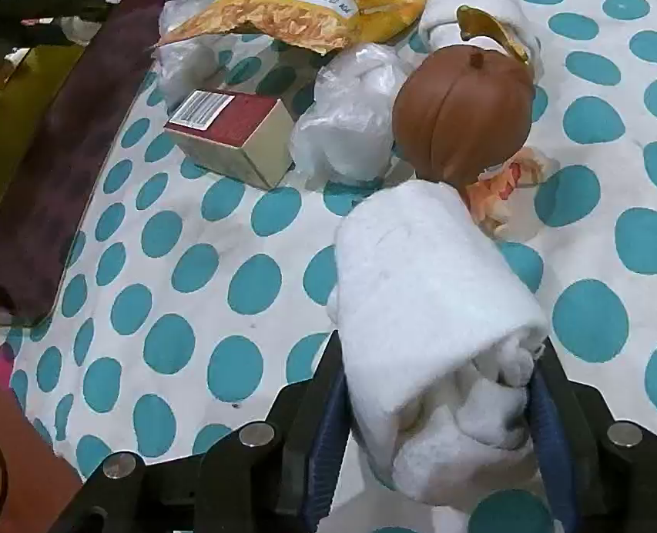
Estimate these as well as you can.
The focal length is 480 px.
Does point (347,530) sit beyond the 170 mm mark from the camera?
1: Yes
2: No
2
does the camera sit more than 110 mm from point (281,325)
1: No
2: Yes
2
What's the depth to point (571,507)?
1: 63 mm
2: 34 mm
1
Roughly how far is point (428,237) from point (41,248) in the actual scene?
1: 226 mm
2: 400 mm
1
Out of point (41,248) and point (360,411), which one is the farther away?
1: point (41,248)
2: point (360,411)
1
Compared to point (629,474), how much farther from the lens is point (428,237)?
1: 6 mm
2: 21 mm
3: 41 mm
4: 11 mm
3
